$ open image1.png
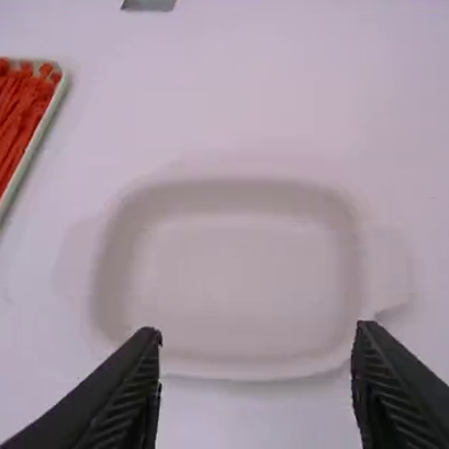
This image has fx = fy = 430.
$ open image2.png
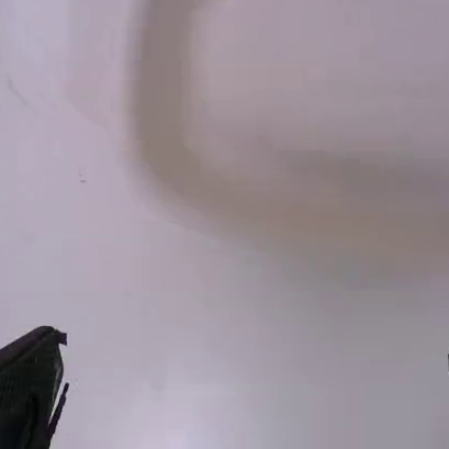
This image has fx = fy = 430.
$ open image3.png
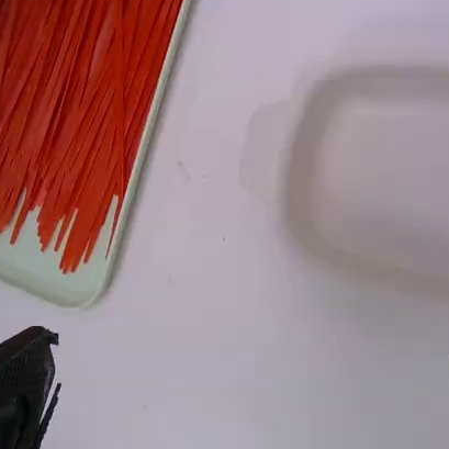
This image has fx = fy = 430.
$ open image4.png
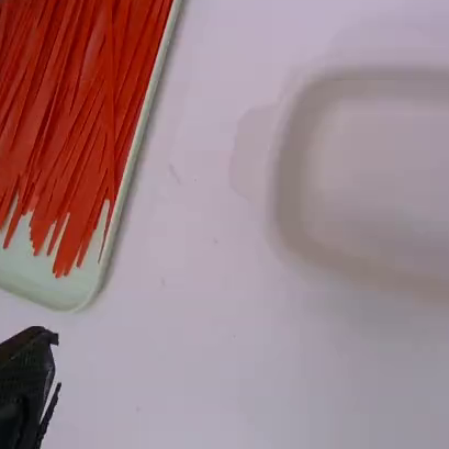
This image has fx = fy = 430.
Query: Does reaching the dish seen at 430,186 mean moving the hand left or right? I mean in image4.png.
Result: Right, as far as I can tell.
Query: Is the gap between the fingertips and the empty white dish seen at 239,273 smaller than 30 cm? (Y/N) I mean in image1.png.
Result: Y
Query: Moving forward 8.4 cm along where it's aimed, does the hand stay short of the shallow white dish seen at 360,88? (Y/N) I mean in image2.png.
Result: Y
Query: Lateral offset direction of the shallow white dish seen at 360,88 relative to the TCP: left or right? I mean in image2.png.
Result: Right, judging by the image.
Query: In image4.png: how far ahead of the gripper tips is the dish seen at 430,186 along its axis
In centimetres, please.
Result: That'd be 18.2 cm.
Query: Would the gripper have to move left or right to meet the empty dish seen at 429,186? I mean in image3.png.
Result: Should be right.
